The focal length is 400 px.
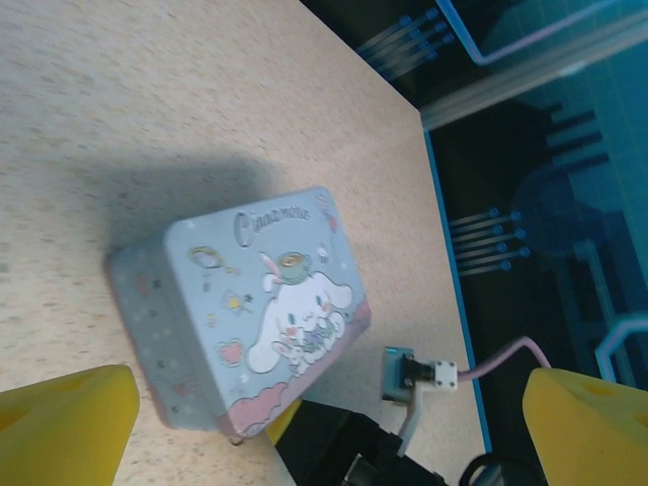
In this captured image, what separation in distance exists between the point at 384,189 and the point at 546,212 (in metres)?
0.36

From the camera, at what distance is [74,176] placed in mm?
248

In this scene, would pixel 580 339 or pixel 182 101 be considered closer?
pixel 182 101

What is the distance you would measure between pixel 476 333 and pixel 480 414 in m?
0.15

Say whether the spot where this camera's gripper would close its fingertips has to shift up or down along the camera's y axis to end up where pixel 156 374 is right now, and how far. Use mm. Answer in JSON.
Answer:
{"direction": "down", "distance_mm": 48}

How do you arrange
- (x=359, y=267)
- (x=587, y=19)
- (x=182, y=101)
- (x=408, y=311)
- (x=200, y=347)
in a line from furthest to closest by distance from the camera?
(x=587, y=19)
(x=408, y=311)
(x=359, y=267)
(x=182, y=101)
(x=200, y=347)

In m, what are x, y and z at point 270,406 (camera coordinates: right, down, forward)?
(-0.032, 0.098, 0.235)

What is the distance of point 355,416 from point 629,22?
82.5 centimetres

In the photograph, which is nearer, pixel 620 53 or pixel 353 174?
pixel 353 174

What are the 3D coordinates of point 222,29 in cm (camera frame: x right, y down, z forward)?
(-10.4, -21.7, 39.9)

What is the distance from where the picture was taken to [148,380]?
25.4cm

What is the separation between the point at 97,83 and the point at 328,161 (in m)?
0.28

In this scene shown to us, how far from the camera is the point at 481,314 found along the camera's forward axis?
0.80m

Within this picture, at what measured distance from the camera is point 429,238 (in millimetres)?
727

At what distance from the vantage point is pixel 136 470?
236mm

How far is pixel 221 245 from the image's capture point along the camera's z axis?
234 millimetres

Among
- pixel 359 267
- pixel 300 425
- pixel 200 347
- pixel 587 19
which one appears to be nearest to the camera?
pixel 200 347

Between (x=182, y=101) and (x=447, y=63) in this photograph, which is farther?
(x=447, y=63)

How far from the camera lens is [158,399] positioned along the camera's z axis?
0.831 feet

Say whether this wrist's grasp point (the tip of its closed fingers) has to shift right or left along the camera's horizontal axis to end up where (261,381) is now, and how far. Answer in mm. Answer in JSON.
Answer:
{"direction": "left", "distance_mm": 38}

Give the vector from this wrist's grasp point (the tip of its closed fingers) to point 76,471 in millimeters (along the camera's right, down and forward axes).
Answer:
(-48, 9, -20)

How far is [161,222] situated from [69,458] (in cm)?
23.8

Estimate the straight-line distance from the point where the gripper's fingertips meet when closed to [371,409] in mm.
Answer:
391

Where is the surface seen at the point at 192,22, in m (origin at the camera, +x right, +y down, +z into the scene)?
(-0.123, -0.206, 0.367)

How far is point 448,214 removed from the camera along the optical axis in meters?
0.87

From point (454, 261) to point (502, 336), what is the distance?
17.4 cm

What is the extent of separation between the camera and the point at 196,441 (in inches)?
10.68
